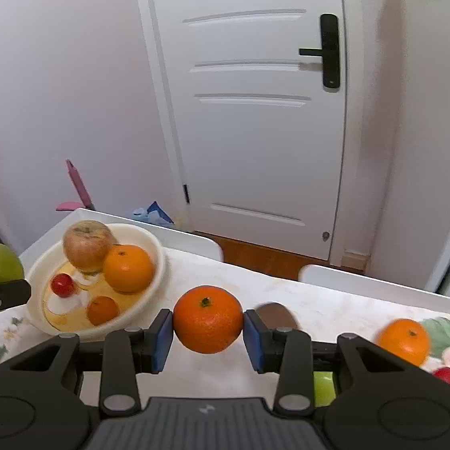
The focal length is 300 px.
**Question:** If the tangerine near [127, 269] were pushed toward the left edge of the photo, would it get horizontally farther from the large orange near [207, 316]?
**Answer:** yes

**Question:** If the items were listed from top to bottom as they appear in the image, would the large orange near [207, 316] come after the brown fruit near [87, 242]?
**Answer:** yes

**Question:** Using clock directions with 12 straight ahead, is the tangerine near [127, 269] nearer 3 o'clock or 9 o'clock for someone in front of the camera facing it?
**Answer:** 3 o'clock

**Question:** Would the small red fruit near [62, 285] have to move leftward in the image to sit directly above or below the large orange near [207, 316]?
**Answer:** no

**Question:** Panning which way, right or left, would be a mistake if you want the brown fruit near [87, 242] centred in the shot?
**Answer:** right

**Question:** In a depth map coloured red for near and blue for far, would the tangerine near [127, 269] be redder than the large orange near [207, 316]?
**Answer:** no

